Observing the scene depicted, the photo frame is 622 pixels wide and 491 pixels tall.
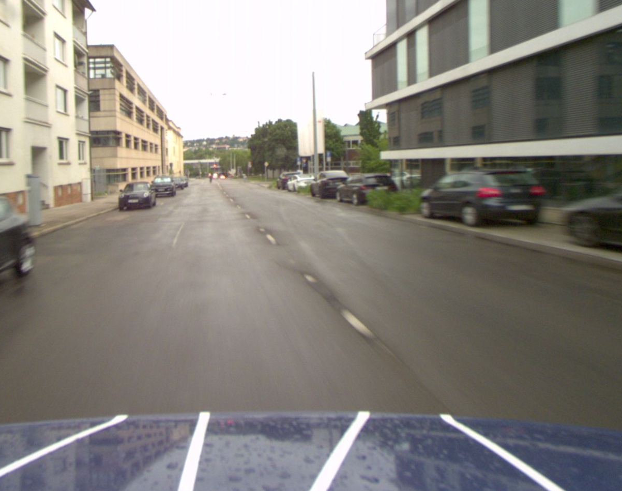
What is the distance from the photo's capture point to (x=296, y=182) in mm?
37371

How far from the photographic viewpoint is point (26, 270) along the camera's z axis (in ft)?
23.6

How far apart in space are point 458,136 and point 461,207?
11208mm

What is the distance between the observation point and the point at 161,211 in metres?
21.8

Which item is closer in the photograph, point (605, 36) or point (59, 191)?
point (605, 36)

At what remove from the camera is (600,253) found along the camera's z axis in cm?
1004

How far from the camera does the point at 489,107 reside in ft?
70.1

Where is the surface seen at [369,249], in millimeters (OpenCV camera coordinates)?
(1063, 29, 10448)

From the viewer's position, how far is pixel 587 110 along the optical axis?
16457 mm

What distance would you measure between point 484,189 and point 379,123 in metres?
70.3

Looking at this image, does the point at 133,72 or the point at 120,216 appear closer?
the point at 120,216

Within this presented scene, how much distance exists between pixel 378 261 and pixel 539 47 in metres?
12.8

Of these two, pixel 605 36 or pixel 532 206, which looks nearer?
pixel 532 206

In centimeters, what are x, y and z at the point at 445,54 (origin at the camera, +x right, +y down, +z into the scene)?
(633, -944, 2408)

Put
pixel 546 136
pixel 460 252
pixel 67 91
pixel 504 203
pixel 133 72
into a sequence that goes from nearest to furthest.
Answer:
pixel 460 252 < pixel 504 203 < pixel 546 136 < pixel 67 91 < pixel 133 72

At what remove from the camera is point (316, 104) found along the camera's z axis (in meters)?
40.1

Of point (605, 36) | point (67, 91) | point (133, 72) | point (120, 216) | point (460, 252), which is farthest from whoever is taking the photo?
point (133, 72)

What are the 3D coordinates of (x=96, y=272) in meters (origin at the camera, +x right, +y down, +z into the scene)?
(-3.85, 0.52, 7.92)

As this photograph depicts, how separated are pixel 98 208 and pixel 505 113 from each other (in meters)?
18.7

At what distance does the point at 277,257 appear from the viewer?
936 centimetres

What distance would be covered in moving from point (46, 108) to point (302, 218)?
13.5 m

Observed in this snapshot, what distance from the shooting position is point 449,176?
84.0ft

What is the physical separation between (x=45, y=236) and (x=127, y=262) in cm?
576
